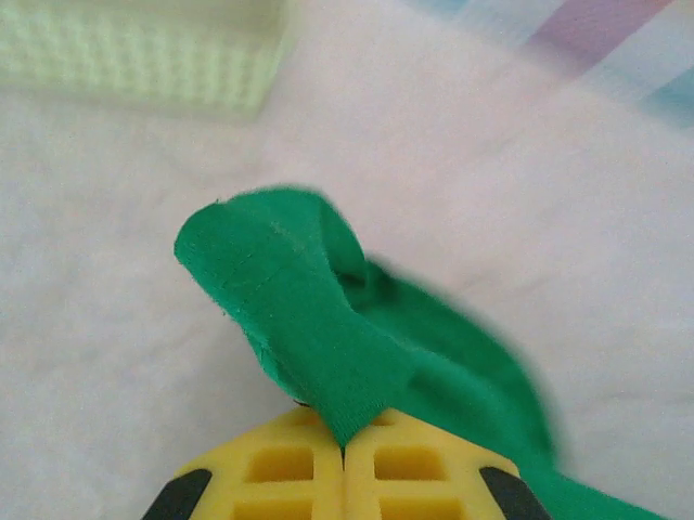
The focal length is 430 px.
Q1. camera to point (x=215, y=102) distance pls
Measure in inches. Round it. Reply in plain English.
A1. Its depth is about 12 inches.

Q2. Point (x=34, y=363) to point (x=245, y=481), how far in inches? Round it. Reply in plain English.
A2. I get 10 inches.

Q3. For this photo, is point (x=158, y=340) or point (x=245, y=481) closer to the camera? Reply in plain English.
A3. Should be point (x=245, y=481).

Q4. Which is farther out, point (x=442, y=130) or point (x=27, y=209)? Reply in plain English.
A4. My answer is point (x=442, y=130).

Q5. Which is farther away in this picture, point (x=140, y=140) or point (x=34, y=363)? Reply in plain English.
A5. Probably point (x=140, y=140).

